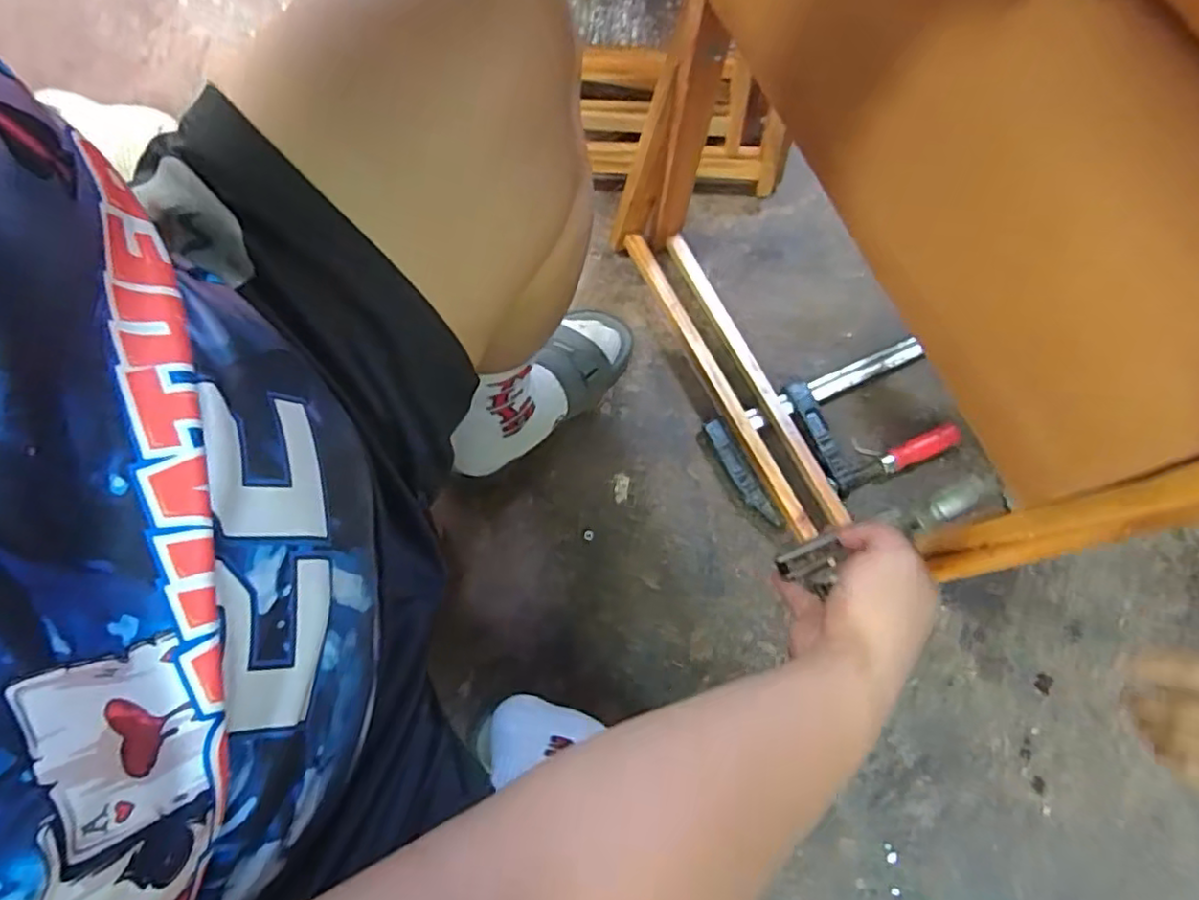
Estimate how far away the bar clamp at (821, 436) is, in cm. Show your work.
Edge pixels: (708, 448), (924, 353)
Real size ≈ 29.5 cm
Apparent size = sqrt((924 - 708)^2 + (448 - 353)^2) = 236 px
Focal length ≈ 630 px
Depth = focal length * real size / apparent size = 630 * 29.5 / 236 = 78.8 cm
